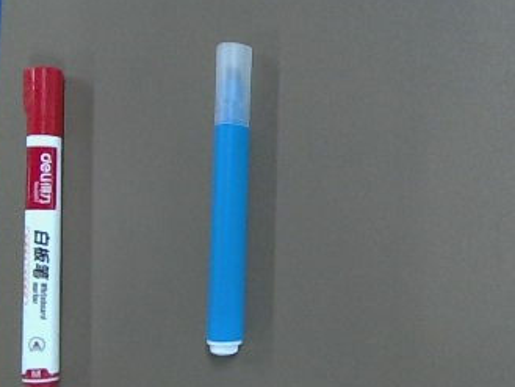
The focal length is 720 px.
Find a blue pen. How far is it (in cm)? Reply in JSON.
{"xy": [227, 259], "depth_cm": 30.8}
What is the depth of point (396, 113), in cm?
31.3
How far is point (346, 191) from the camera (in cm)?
31.4
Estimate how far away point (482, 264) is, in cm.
30.5
